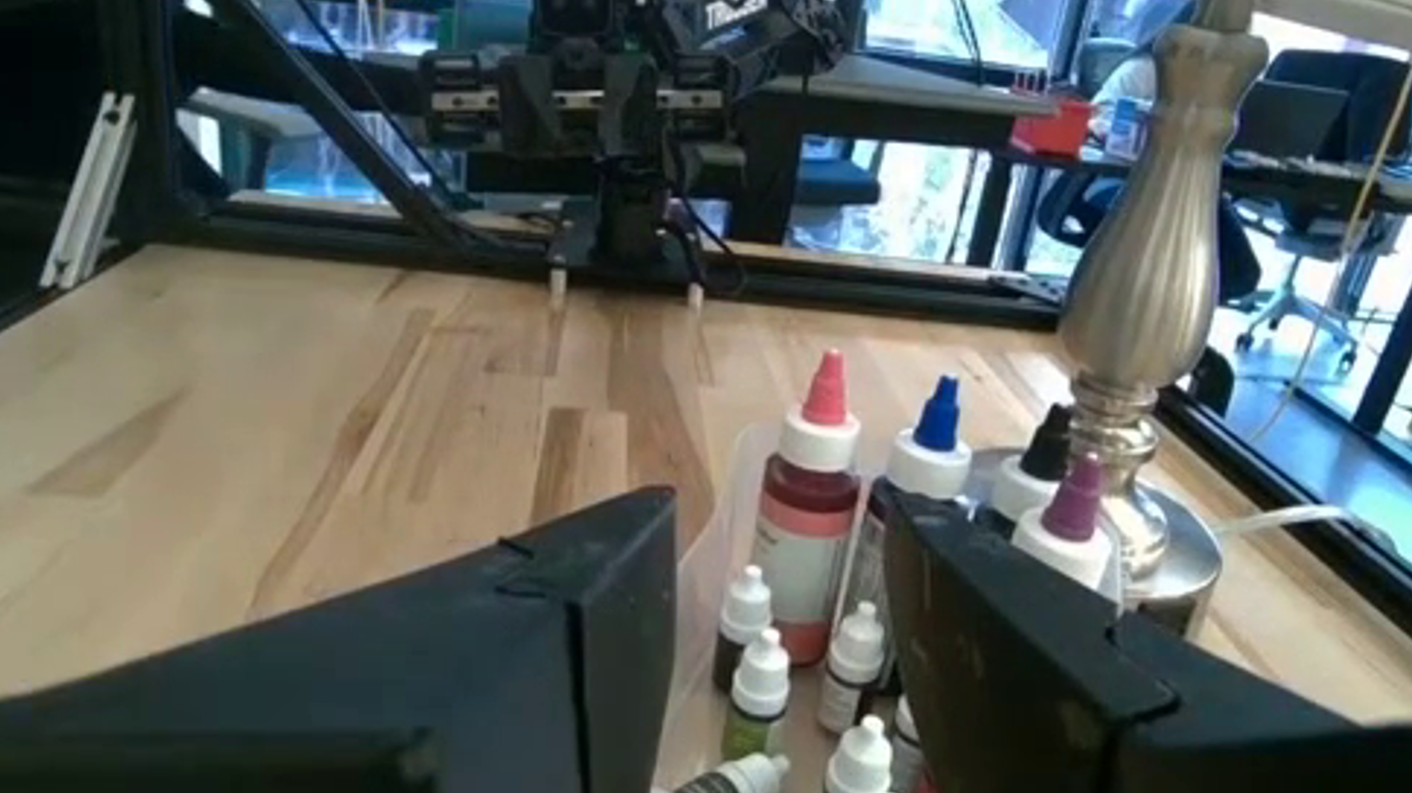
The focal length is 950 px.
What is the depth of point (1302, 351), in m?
3.43
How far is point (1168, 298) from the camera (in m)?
0.36
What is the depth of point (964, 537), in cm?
9.1
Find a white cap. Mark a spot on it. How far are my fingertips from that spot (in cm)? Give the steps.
Where the fingertips would meet: at (795, 527), depth ~ 10.9 cm
White cap: at (748, 596), depth ~ 30.4 cm
Forward = object depth - fingertip depth = 30.4 - 10.9 = 19.5 cm
Right of the fingertips ~ 0.4 cm
Down from the fingertips ~ 5.5 cm
Distance = sqrt(forward**2 + right**2 + down**2) = sqrt(19.5**2 + 0.4**2 + 5.5**2) = 20.3 cm
